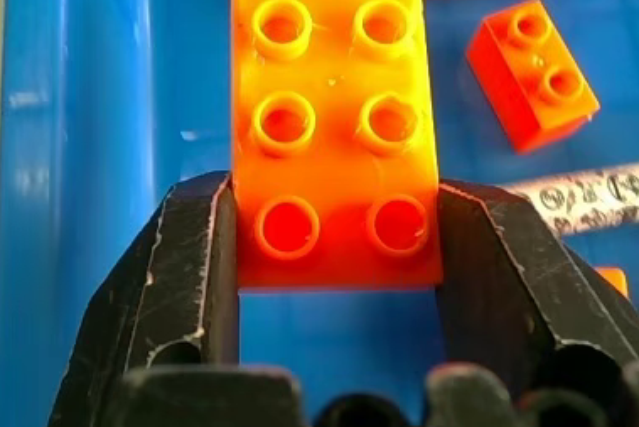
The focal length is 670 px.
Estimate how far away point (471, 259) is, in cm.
8.2
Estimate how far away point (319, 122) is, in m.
0.10
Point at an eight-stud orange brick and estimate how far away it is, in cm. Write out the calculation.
Pixel: (334, 100)
Opposite edges: (233, 97), (430, 90)
Size in the image = √((430 - 233)² + (97 - 90)²) = 197 px
Real size ≈ 3.0 cm
Distance = focal length · real size / size in the image = 670 · 3.0 / 197 = 10.2 cm
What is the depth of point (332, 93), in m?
0.10
